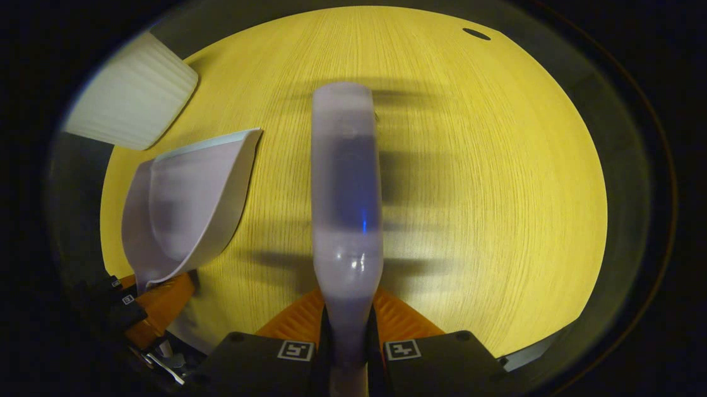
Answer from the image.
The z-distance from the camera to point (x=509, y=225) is 125 mm.
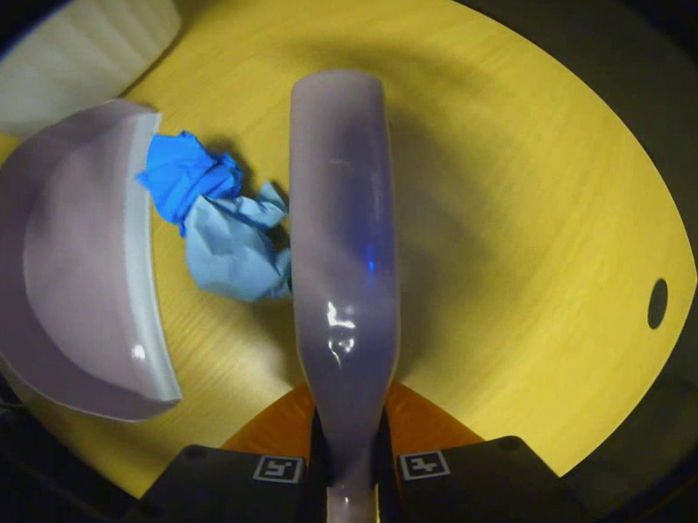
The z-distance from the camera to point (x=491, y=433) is 120 mm.
